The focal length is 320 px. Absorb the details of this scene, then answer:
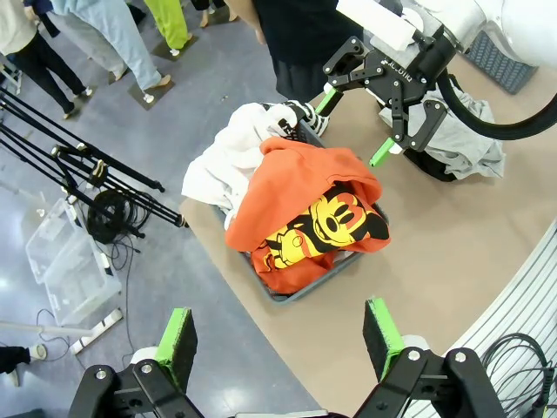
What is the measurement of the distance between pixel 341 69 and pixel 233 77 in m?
1.802

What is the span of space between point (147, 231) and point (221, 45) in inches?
56.57

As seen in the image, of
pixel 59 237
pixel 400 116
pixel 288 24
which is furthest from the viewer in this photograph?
pixel 59 237

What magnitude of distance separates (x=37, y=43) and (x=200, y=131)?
158.9cm

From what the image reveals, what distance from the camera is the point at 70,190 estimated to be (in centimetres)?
109.5

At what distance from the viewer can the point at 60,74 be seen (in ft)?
6.613

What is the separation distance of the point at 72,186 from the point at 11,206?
1.917m

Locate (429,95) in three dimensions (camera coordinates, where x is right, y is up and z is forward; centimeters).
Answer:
(31.5, 23.7, 57.1)

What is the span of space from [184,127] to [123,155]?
48.8 cm

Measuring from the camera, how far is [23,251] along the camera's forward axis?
1.945 meters

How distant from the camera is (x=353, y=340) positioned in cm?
53.0

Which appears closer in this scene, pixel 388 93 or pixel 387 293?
pixel 388 93

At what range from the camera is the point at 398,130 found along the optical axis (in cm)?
30.9

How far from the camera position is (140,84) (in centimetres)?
190.8

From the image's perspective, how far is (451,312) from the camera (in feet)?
1.655

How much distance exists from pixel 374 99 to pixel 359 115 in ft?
0.198

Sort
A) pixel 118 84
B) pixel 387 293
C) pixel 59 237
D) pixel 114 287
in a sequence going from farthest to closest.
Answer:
1. pixel 118 84
2. pixel 59 237
3. pixel 114 287
4. pixel 387 293

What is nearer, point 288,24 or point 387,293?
point 387,293

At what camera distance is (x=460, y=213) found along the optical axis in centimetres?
55.8

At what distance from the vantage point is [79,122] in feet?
7.288

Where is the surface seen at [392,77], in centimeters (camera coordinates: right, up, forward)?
(12.4, 14.2, 30.2)

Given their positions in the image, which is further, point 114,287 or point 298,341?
point 114,287

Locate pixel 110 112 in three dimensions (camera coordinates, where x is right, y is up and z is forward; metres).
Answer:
(-1.315, 0.760, 2.152)
